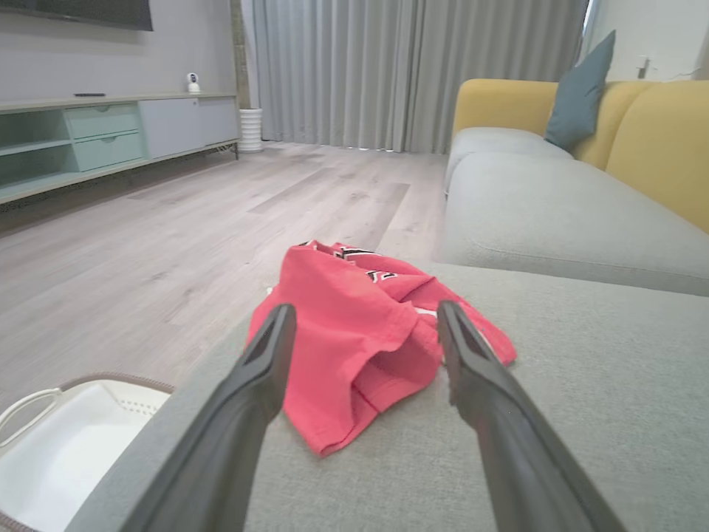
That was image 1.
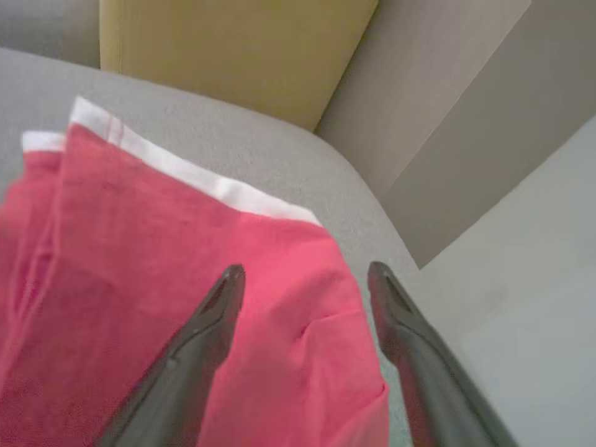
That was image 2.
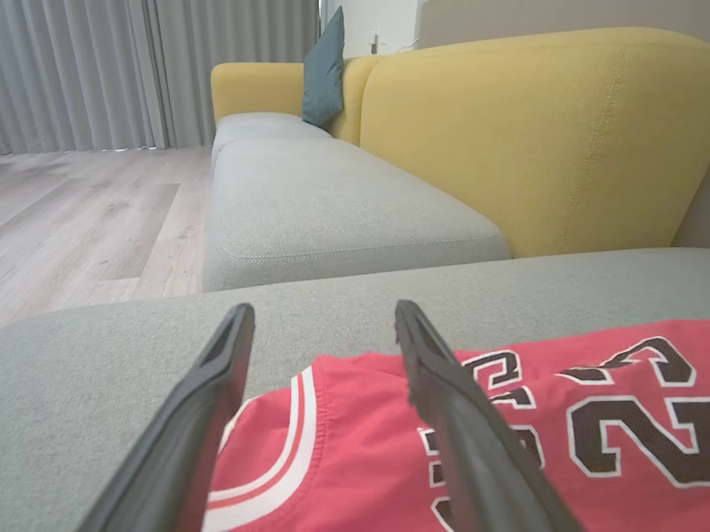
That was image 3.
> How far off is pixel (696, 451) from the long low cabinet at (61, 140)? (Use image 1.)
About 7.7 feet
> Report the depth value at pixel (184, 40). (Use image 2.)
About 1.2 feet
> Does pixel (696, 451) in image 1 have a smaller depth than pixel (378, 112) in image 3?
Yes
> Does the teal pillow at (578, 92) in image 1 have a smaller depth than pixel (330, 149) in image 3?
No
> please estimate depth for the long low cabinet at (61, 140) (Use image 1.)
About 5.7 feet
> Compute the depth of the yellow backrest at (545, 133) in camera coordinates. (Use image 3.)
About 2.2 feet
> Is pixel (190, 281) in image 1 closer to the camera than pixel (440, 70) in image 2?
No
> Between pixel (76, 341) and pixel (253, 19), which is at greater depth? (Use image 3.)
Pixel (253, 19)
